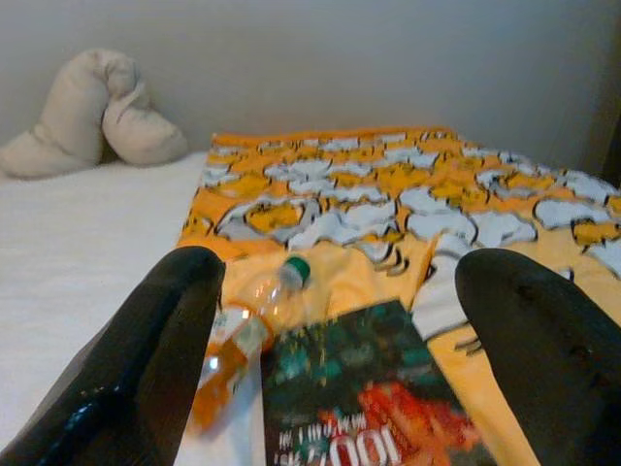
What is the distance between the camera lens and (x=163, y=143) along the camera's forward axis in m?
1.00

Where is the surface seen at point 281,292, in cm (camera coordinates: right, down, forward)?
(-2.7, 5.9, 36.9)

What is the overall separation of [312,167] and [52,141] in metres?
0.66

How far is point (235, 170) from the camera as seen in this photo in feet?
3.00

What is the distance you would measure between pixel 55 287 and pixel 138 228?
18.6 cm

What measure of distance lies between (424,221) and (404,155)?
40.3 centimetres

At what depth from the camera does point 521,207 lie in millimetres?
633

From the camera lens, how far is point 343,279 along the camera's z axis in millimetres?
423

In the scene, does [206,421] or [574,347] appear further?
[206,421]

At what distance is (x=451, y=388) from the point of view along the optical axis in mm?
277

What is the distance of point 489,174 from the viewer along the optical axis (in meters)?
0.80

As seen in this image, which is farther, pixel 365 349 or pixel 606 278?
pixel 606 278

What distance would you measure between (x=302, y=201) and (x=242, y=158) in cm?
35.9

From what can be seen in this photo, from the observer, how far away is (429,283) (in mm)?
380

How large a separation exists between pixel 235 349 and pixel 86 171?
0.89m

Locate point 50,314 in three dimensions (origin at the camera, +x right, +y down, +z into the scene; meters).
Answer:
(-0.295, 0.095, 0.442)

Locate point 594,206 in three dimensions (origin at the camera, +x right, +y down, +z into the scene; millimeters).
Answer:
(451, -38, 616)

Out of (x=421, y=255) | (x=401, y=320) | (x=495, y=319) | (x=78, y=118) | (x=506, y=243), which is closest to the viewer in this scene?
(x=495, y=319)

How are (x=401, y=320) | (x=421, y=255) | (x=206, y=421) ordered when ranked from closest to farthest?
(x=206, y=421), (x=401, y=320), (x=421, y=255)

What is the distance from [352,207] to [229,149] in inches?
21.48

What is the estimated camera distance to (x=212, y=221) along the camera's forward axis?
64.3 cm

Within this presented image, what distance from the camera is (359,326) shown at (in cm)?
34.8

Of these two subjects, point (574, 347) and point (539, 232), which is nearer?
point (574, 347)
